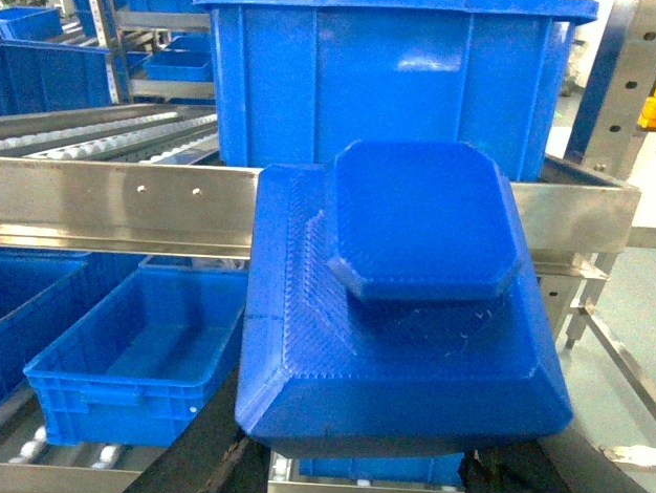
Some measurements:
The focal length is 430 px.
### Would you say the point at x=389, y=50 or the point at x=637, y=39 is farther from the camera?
the point at x=637, y=39

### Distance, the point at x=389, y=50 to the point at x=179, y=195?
roughly 244mm

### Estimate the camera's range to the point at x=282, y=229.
roughly 70mm

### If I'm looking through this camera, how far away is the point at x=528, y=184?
roughly 412mm

